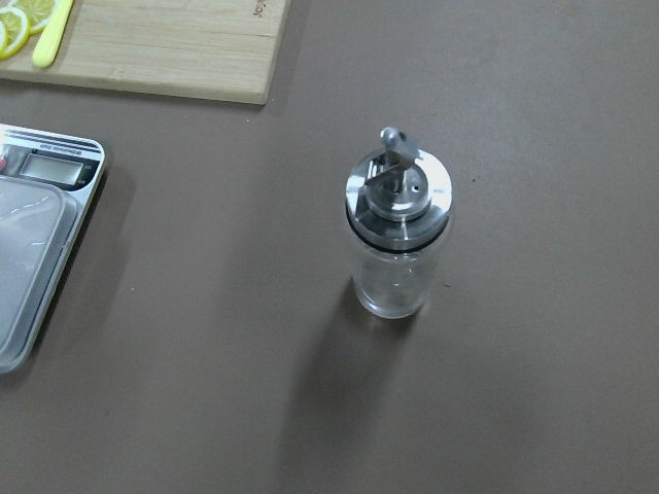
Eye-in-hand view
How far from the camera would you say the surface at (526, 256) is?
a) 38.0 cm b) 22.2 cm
a

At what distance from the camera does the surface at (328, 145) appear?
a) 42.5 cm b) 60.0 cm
a

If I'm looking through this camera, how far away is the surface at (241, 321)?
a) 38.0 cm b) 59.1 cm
a

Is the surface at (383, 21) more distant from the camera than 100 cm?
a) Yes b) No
b

